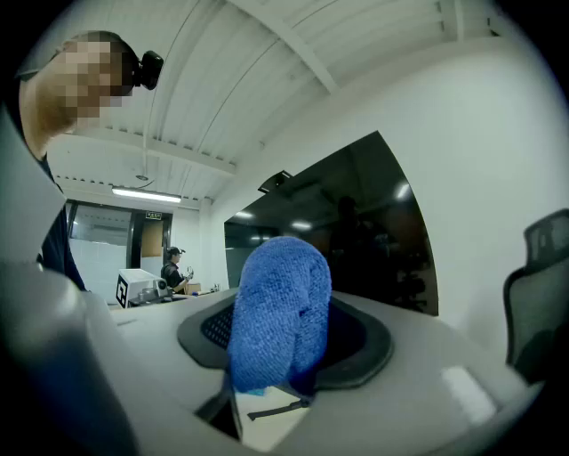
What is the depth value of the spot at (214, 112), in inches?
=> 45.5 inches.
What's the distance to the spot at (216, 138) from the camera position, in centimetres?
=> 151.1 centimetres.
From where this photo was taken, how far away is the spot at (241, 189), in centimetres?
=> 192.8 centimetres.
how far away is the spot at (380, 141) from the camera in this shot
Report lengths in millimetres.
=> 406 millimetres.
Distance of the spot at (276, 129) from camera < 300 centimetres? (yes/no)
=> Yes.
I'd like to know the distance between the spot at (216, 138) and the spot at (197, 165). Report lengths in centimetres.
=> 47.2 centimetres.
